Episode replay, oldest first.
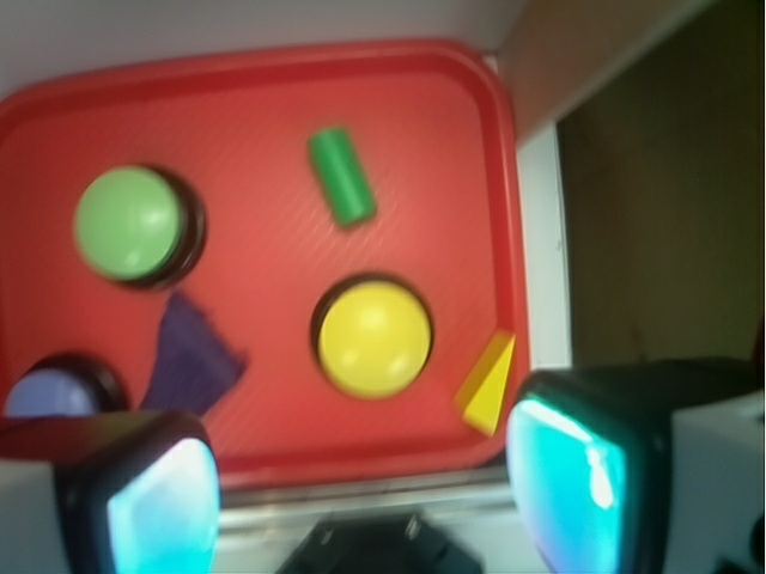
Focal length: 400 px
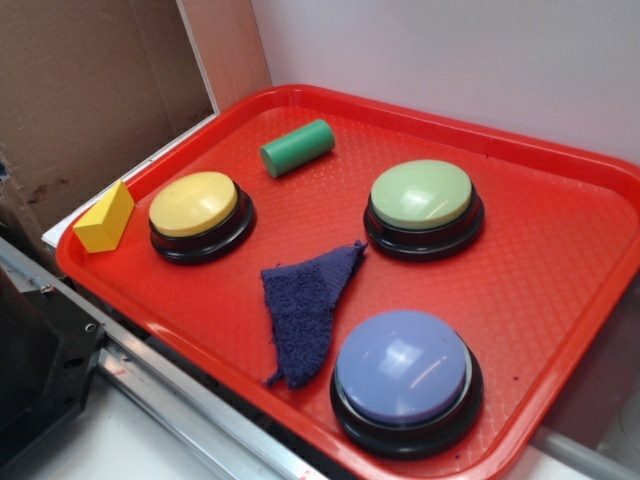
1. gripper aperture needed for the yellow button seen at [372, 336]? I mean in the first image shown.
7.9 centimeters.
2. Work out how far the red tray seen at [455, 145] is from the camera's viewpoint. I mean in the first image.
28.2 centimeters.
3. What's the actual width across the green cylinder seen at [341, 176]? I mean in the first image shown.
2.9 centimeters.
